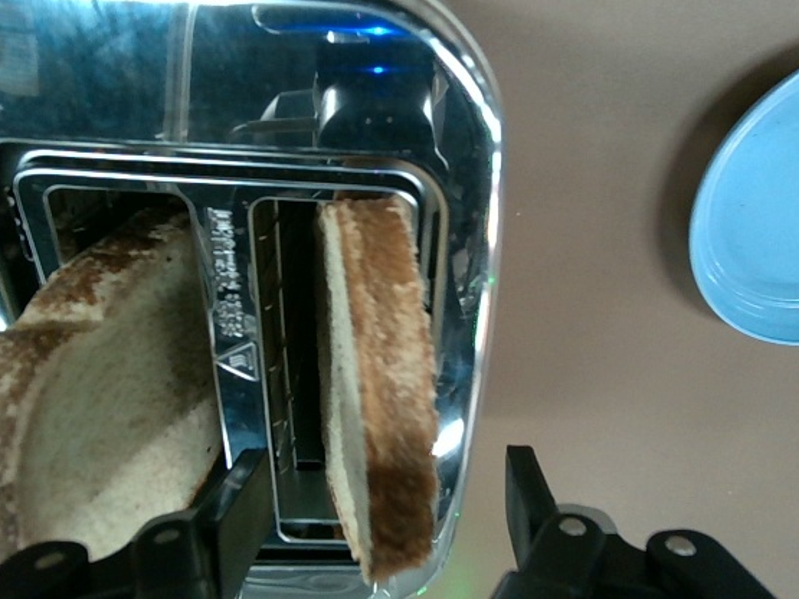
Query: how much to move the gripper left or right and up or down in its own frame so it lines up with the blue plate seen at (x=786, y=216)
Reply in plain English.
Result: Aligning the claw with the blue plate seen at (x=786, y=216) in the gripper frame takes 23.5 cm right and 7.3 cm up.
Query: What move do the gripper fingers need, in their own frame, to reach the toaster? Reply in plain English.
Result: Reaching the toaster means the fingers travel 3.0 cm left, 10.5 cm up and 2.7 cm back.
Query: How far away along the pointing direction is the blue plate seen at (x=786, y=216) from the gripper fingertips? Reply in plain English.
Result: In the gripper's forward direction, the gap from the tips to the blue plate measures 18.8 cm.
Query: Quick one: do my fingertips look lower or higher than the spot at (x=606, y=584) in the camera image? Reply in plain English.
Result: In the camera image, the fingertips appear higher than the spot at (x=606, y=584).
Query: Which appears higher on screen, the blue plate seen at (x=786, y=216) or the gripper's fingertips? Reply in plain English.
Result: In the picture, the blue plate seen at (x=786, y=216) appears higher than the gripper's fingertips.
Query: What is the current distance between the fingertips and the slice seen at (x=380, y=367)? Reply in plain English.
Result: The distance from the fingertips to the slice seen at (x=380, y=367) is 6.2 cm.
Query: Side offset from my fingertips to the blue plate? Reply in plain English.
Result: The left/right gap between the gripper fingers and the blue plate measures 23.5 cm right.
